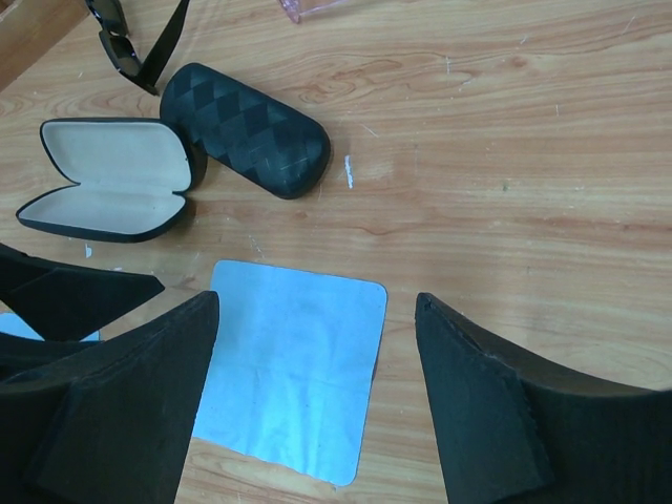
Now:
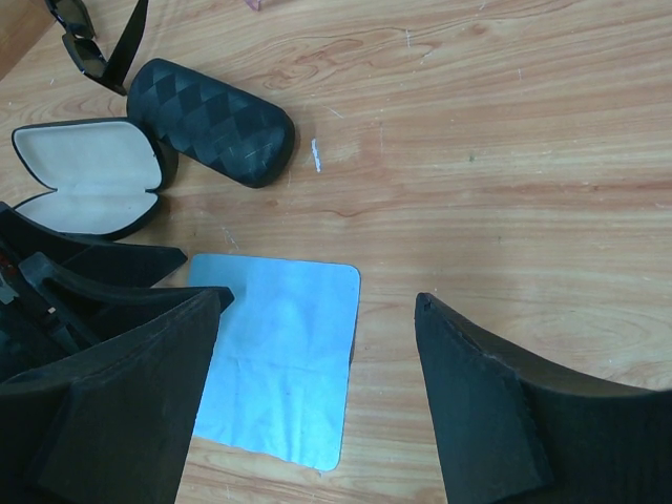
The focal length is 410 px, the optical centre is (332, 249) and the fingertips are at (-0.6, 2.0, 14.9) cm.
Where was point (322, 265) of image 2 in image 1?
[349, 281]
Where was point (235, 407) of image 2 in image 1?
[252, 416]
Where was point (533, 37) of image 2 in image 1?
[572, 75]
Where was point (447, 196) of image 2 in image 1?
[479, 223]
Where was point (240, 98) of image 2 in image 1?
[279, 110]
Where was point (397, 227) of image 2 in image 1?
[427, 249]
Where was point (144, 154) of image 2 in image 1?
[175, 157]
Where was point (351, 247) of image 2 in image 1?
[379, 265]
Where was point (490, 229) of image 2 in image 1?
[520, 258]
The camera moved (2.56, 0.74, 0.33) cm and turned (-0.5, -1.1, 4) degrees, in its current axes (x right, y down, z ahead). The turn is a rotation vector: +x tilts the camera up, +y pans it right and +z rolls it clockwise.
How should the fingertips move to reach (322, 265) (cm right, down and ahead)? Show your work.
Match in image 1: (349, 281)
Lens distortion: small
Corrected for the turn = (349, 281) rotated by (0.5, 1.1, -4) degrees = (359, 276)
Disparity in x = 359 − 322 = 37 px
Pixels from centre = 359 − 332 = 27 px
Depth = (focal length × move right − pixels from centre × move ahead) / disparity = (410 × 2.56 − 27 × 0.33) / 37 = (1049.6 − 8.91) / 37 = 1040.69 / 37 = 28.1 cm
Right of the camera = (x − centre x) × depth / focal length = (322 − 332) × 28.1 / 410 = -0.7 cm
Down from the camera = (y − centre y) × depth / focal length = (265 − 249) × 28.1 / 410 = 1.1 cm
Offset = (right, down, depth) − fingertips = (-0.7, 1.1, 28.1) − (-0.6, 2.0, 14.9) = (-0.1, -0.9, 13.2) cm
Would the fingertips close on that exact spot? no
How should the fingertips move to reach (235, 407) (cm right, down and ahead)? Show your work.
Match in image 1: (252, 416)
Lens distortion: small
Corrected for the turn = (252, 416) rotated by (0.5, 1.1, -4) degrees = (272, 416)
Disparity in x = 272 − 235 = 37 px
Pixels from centre = 272 − 332 = -60 px
Depth = (focal length × move right − pixels from centre × move ahead) / disparity = (410 × 2.56 − (-60) × 0.33) / 37 = (1049.6 − (-19.8)) / 37 = 1069.4 / 37 = 28.9 cm
Right of the camera ≈ -6.9 cm
Down from the camera ≈ 11.3 cm
Offset = (right, down, depth) − fingertips = (-6.9, 11.3, 28.9) − (-0.6, 2.0, 14.9) = (-6.3, 9.3, 14.0) cm
Would the fingertips close on that exact spot? no
